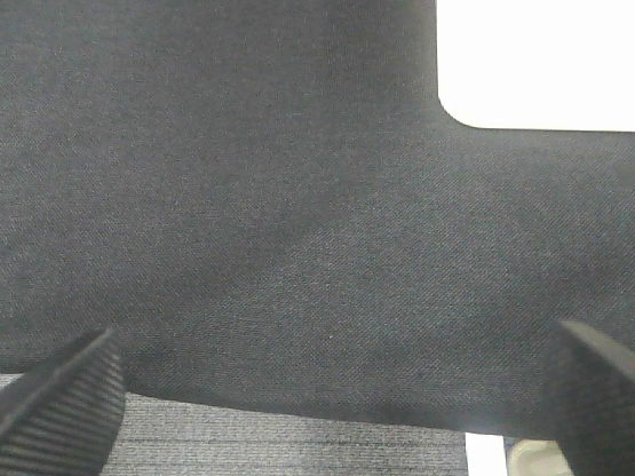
<question>Work out how far the spot at (23,65) is from the camera's viewpoint. [inches] No need to be exact.</question>
<answer>18 inches</answer>
<question>Quick sanity check: the spot at (372,389) more than 20 inches out from the camera?</question>
<answer>no</answer>
<question>From where this photo was taken, how far away is the spot at (271,62)? [inches] No need to be exact.</question>
<answer>17 inches</answer>
<question>The spot at (126,333) — depth? [inches] No need to be exact.</question>
<answer>14 inches</answer>
<question>Could you estimate how far the spot at (368,275) is from the camera? [inches] No need to be exact.</question>
<answer>14 inches</answer>
